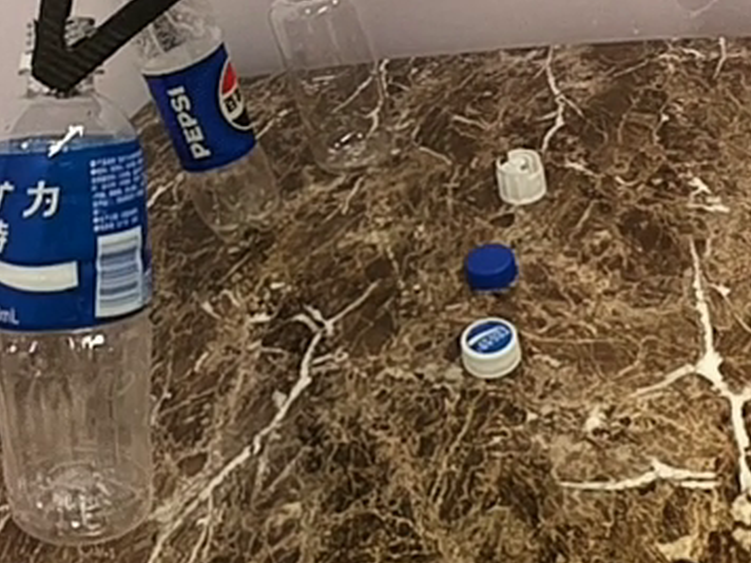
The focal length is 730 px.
**Question:** If you ran np.fliplr on the photo, which side would the blue cap at x=492, y=268 appear on, right or left?
**Answer:** left

**Question:** Reading the picture as a north-up map, is the blue cap at x=492, y=268 further south than the blue-labelled bottle at x=188, y=72?
**Answer:** yes

**Question:** From the viewpoint of someone facing the lens, which side is the blue cap at x=492, y=268 on when compared to the blue-labelled bottle at x=188, y=72, right or left?
**Answer:** left

**Question:** If the image is given a quarter turn counterclockwise, would the white cap at x=492, y=353 end up below or above the blue-labelled bottle at x=188, y=72?
**Answer:** above

